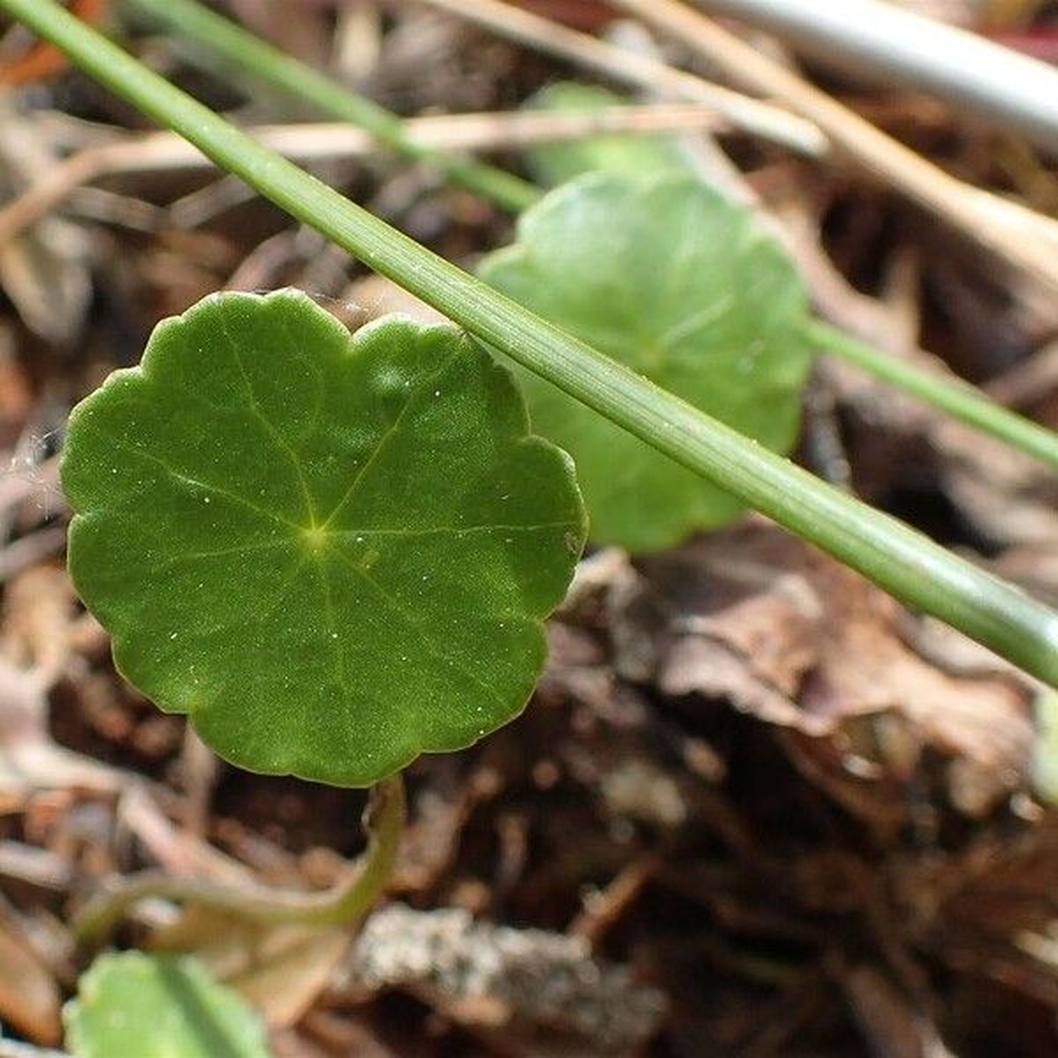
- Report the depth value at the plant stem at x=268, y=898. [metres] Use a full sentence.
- From the viewpoint of this photo, the plant stem at x=268, y=898 is 0.103 metres away.
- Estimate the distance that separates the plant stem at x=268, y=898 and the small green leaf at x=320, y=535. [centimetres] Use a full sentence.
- In the real scene, the plant stem at x=268, y=898 and the small green leaf at x=320, y=535 are separated by 2.5 centimetres, point to point.
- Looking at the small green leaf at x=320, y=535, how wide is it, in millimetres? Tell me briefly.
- The small green leaf at x=320, y=535 is roughly 20 millimetres across.
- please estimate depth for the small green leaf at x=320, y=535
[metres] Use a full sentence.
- The camera is separated from the small green leaf at x=320, y=535 by 0.085 metres.
